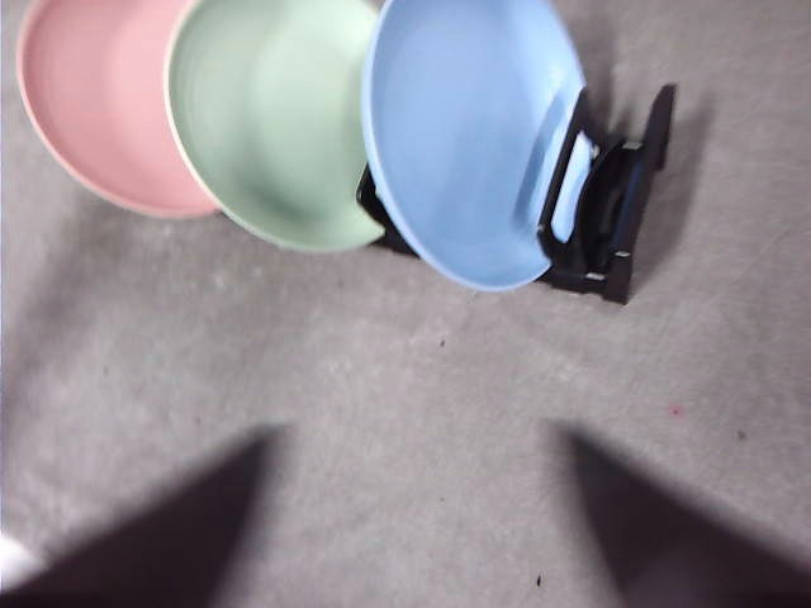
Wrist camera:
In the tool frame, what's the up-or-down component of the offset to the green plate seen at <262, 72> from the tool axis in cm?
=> up by 7.7
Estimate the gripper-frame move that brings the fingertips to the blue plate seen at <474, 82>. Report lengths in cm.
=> right by 3.7; up by 7.1; forward by 28.2
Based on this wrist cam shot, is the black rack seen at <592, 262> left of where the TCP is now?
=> Nope.
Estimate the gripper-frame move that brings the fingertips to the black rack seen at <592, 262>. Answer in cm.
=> right by 11.9; down by 4.3; forward by 26.5
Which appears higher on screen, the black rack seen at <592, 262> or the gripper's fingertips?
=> The black rack seen at <592, 262>.
